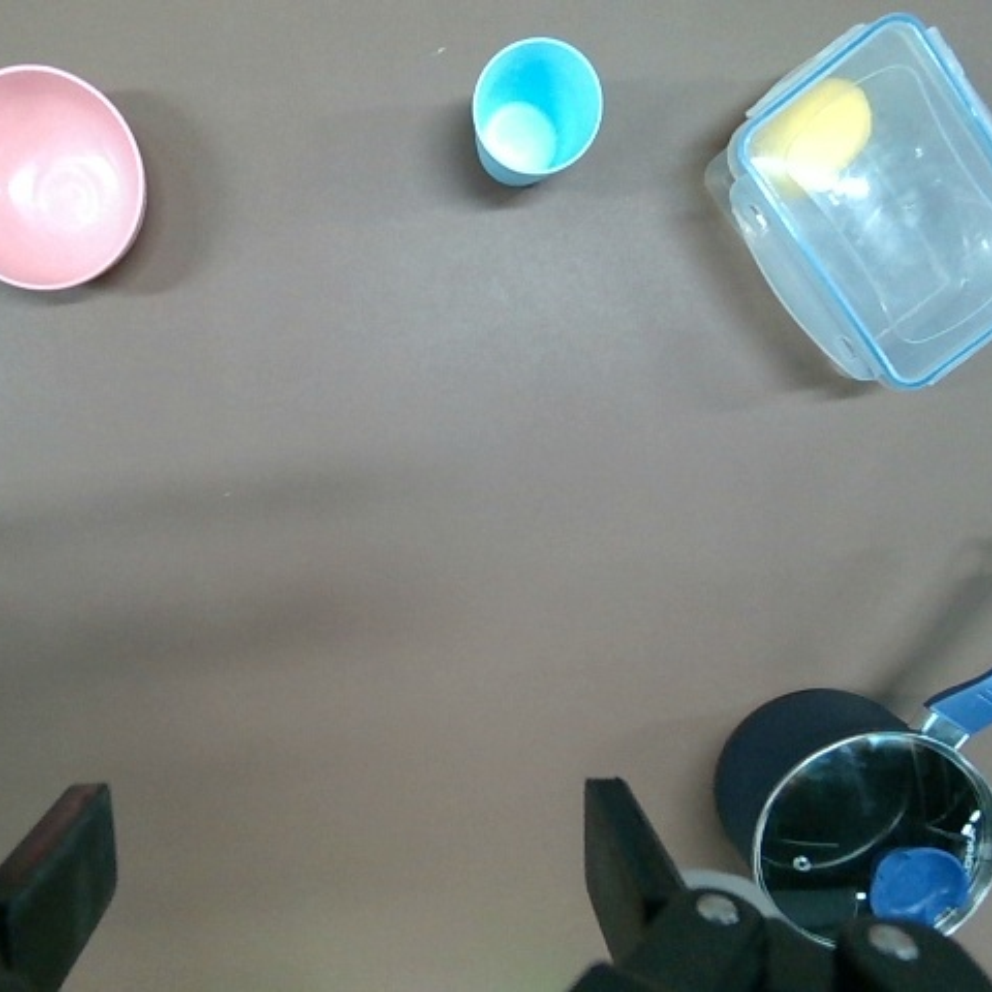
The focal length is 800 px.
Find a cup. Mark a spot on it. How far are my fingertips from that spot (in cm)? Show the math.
Where the fingertips would meet: at (353, 790), depth ≈ 16.4 cm
Cup: at (536, 102), depth ≈ 53.7 cm
Ahead = object depth − fingertip depth = 53.7 − 16.4 = 37.3 cm
Right of the fingertips ≈ 9.9 cm
Down from the fingertips ≈ -32.8 cm
Total distance = √(ahead² + right² + down²) = √(37.3² + 9.9² + (-32.8)²) = 50.6 cm
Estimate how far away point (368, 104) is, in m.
0.545
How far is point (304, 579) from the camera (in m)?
0.600
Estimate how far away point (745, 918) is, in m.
0.102
